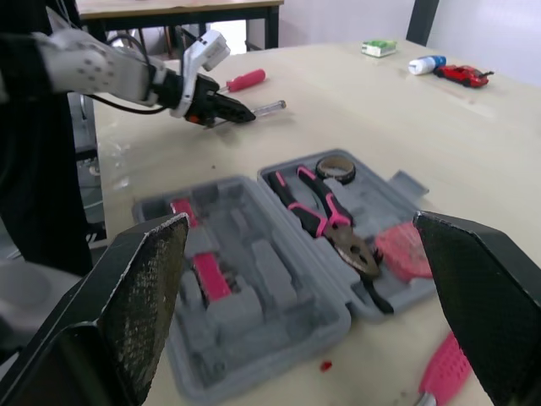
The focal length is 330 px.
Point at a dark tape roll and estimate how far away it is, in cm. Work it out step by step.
Pixel: (327, 165)
Edge pixels: (317, 163), (355, 173)
Size in the image = sqrt((355 - 317)**2 + (173 - 163)**2) = 39 px
Actual size ~ 4.3 cm
Distance = focal length * actual size / size in the image = 330 * 4.3 / 39 = 36.4 cm
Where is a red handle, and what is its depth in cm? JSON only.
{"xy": [448, 371], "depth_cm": 20.3}
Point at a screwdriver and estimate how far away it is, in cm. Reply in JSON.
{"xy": [252, 78], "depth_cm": 58.4}
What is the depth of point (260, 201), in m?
0.321
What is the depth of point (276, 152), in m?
0.425
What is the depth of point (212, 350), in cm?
20.9
